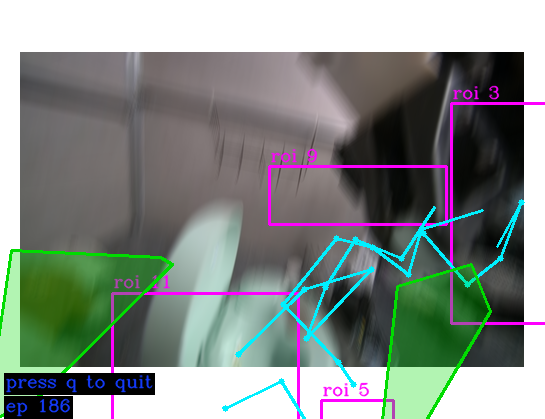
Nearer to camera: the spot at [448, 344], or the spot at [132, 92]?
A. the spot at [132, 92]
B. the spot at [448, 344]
B
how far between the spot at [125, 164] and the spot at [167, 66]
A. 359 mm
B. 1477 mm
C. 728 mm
A
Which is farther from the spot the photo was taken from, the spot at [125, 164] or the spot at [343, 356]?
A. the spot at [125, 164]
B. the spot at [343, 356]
A
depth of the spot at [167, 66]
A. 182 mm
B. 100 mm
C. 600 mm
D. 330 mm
C
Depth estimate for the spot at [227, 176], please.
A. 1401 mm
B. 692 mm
B
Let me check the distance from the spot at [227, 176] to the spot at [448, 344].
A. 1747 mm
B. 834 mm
B
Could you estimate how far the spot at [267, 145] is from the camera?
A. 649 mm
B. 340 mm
A
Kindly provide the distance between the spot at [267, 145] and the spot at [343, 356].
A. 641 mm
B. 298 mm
A
